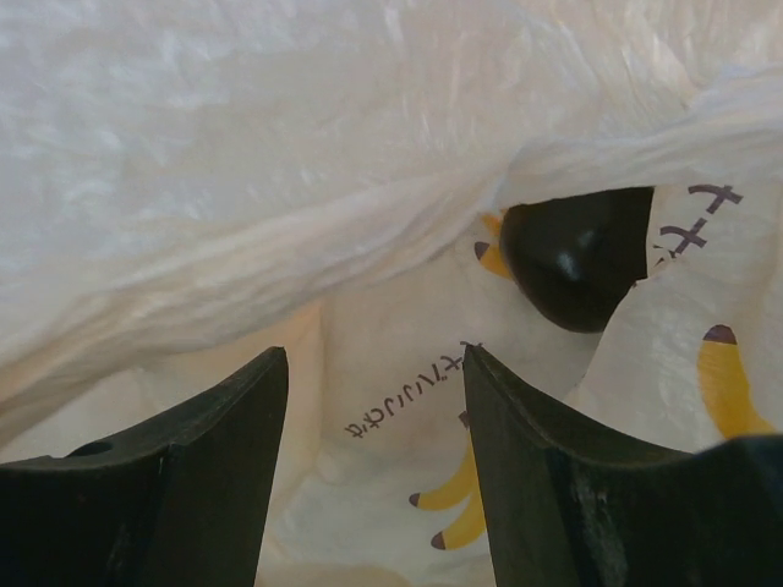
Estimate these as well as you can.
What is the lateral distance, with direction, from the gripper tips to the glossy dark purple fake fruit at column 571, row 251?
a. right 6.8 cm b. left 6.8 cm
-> a. right 6.8 cm
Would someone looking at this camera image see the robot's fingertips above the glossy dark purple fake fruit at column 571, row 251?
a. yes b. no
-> b. no
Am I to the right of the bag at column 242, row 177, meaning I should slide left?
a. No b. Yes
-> b. Yes
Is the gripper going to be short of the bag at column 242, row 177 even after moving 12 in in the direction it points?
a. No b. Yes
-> a. No
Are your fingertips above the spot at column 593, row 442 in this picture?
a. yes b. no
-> a. yes
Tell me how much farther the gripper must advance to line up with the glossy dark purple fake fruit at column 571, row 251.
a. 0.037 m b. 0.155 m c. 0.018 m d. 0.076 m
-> a. 0.037 m
